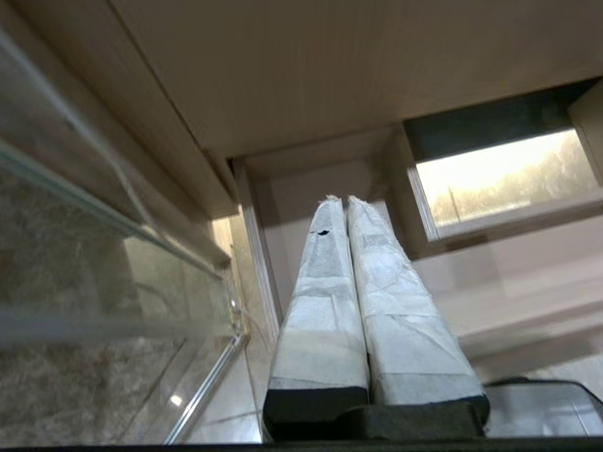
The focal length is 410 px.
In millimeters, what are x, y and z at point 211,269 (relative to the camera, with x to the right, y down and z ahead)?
(-181, 89, 827)

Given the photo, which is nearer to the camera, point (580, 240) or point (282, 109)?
point (282, 109)

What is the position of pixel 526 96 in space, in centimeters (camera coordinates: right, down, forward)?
(45.7, -26.3, 81.7)

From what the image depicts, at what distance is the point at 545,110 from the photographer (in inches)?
31.93

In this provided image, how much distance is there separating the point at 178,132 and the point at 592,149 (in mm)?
740

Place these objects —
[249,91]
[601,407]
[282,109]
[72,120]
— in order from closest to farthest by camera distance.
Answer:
[72,120] → [249,91] → [282,109] → [601,407]

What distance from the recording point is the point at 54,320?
285 mm

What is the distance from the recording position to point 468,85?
1.699 feet

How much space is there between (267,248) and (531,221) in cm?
46.9

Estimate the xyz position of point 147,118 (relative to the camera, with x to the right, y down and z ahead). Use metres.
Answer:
(-0.156, -0.109, 0.419)

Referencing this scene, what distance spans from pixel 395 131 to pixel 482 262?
279 mm

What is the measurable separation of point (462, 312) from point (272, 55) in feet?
1.724

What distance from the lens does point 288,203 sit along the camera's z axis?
733mm

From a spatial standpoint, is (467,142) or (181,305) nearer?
(181,305)

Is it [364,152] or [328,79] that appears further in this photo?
[364,152]

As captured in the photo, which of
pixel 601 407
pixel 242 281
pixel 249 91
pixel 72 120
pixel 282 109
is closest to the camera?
pixel 72 120

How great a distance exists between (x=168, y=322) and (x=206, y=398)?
0.433 metres

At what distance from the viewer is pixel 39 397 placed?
34.04 inches

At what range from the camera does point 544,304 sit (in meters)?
0.683

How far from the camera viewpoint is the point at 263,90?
0.421 m

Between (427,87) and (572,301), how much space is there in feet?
1.545

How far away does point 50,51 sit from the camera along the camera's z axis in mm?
303

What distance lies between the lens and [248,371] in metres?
0.897
